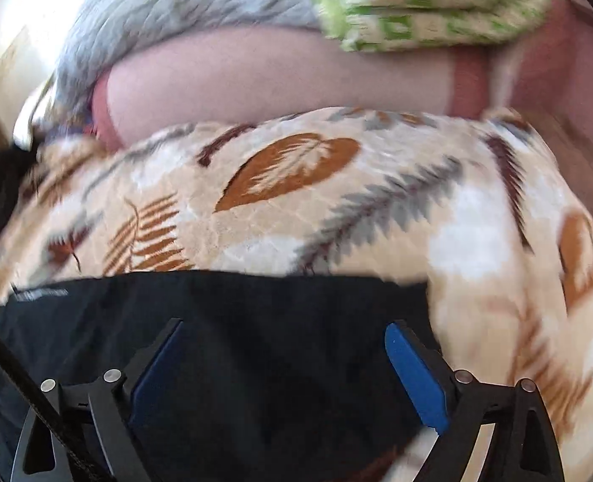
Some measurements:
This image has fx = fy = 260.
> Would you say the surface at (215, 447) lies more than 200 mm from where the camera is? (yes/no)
No
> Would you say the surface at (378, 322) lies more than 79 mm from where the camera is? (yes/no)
Yes
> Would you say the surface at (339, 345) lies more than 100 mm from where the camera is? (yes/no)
Yes
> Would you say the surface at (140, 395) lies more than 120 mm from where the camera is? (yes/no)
No
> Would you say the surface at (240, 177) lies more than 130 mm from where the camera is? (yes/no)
Yes
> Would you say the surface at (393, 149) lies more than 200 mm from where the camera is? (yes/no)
Yes
